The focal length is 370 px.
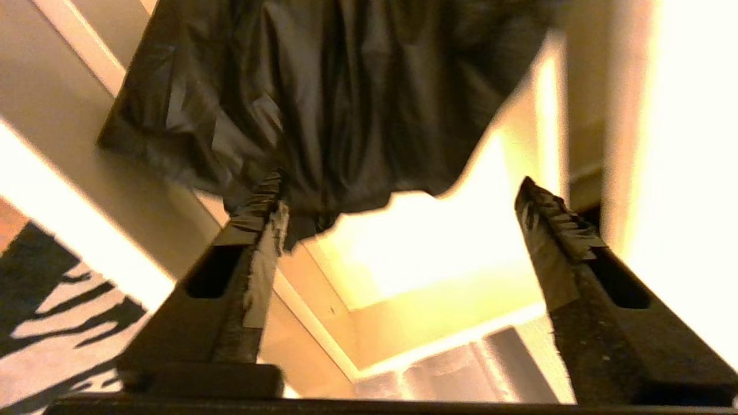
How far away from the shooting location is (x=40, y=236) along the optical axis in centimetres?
56.8

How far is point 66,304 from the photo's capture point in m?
0.643

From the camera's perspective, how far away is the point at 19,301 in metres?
0.618
